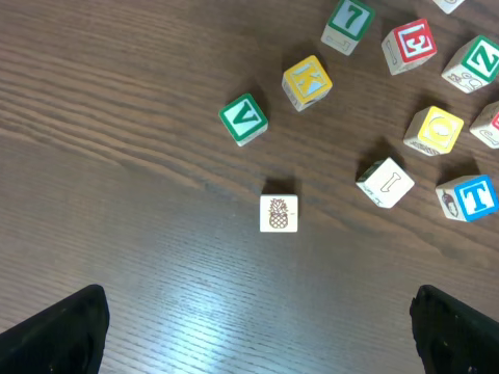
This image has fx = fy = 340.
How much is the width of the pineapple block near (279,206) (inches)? I'd say 1.2 inches.
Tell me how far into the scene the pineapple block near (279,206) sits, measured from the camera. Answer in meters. The camera is 0.272 meters from the pineapple block near (279,206).
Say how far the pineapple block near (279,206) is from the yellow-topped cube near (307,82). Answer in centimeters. Roughly 10.2 centimeters in a straight line.
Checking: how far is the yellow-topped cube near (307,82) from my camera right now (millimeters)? 272 millimeters, roughly.
